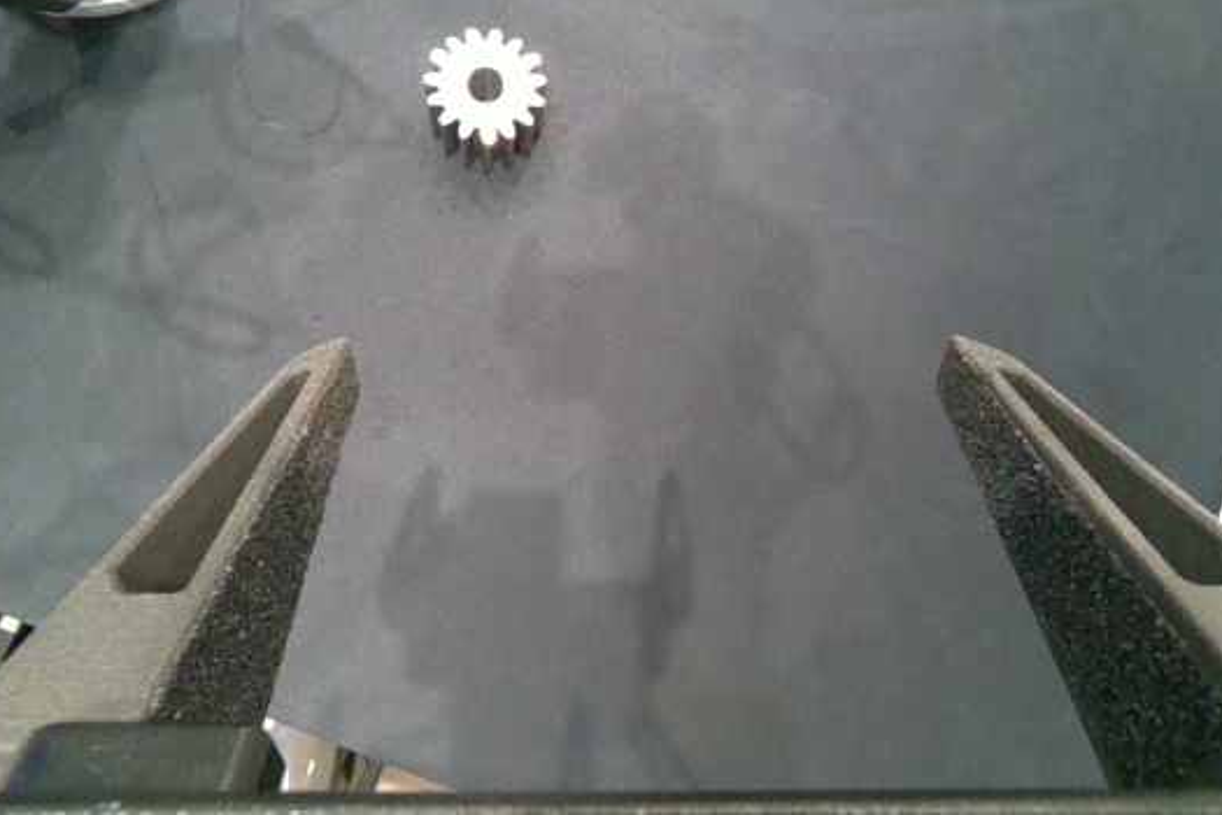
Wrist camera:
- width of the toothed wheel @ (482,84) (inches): 2
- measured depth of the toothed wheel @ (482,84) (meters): 0.32
